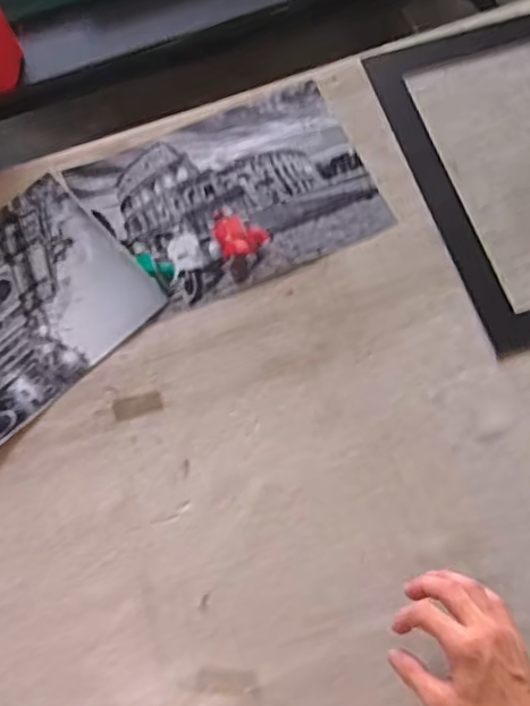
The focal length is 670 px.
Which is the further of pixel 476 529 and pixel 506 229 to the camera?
pixel 506 229

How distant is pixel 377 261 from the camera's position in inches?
28.31

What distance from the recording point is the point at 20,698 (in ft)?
1.869

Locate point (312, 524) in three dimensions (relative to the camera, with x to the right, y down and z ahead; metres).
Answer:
(0.041, 0.155, 0.633)

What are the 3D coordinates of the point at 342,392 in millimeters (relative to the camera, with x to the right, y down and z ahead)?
(72, 37, 671)

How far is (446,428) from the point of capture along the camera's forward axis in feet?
2.203

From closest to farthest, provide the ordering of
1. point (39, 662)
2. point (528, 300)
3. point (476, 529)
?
point (39, 662) < point (476, 529) < point (528, 300)

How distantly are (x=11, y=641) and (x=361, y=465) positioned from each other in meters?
0.353

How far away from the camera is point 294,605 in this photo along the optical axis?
2.007 ft

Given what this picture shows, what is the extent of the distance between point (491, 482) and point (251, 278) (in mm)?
297

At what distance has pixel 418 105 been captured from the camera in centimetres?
78.3

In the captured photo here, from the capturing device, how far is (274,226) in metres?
0.715

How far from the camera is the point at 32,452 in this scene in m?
0.630

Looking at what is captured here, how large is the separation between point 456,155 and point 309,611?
1.630 feet

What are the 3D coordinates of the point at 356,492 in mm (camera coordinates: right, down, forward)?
(81, 127, 642)

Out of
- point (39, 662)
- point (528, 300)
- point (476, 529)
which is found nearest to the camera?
point (39, 662)

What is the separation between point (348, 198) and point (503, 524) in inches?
13.85

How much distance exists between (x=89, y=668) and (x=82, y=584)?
69mm

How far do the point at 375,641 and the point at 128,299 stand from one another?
0.386 m

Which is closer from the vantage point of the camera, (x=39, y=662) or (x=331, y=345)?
(x=39, y=662)

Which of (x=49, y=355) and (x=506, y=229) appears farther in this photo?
(x=506, y=229)

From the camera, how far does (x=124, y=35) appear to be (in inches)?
31.46

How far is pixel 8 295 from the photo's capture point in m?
0.671
